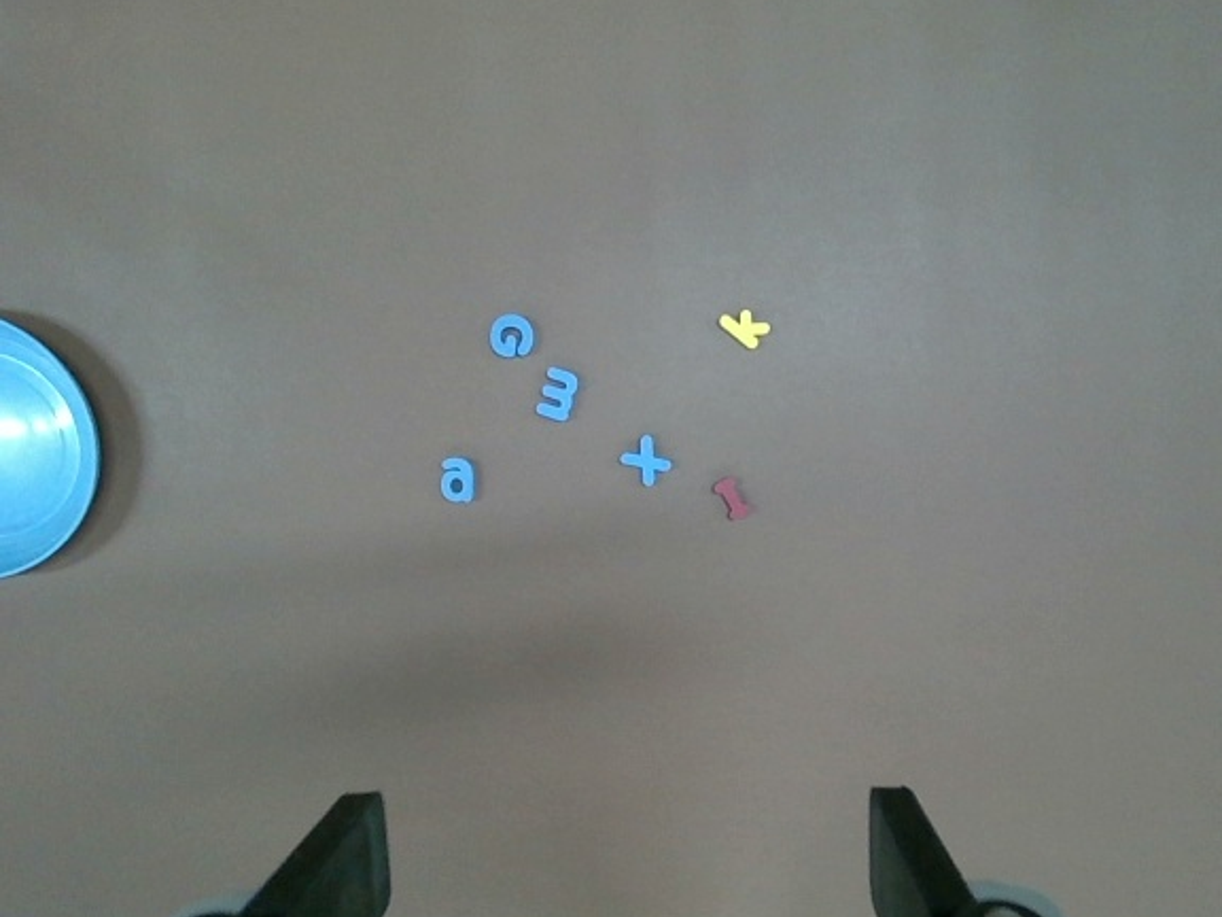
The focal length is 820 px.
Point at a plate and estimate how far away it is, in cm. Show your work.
Pixel: (49, 436)
Edges: (49, 351), (49, 557)
Apparent span = 557 - 351 = 206 px
Actual span ≈ 15.2 cm
Depth = focal length * actual span / apparent span = 820 * 15.2 / 206 = 60.5 cm
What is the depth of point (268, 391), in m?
0.613
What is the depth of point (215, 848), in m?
0.656
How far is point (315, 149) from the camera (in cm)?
59.2
